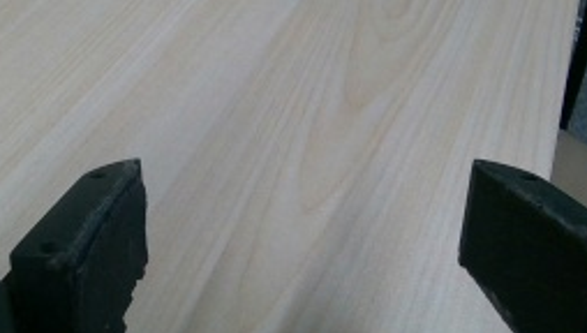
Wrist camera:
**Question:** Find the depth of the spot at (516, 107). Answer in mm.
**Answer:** About 186 mm from the camera.

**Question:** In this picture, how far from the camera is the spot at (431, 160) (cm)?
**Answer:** Close to 16.7 cm.

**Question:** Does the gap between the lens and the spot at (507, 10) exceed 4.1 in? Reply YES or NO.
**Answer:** YES

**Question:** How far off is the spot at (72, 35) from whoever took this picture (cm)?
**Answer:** The camera is 16.8 cm from the spot at (72, 35).

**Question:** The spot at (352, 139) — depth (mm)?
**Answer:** Its depth is about 165 mm.

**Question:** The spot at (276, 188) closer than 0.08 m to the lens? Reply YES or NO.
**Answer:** NO

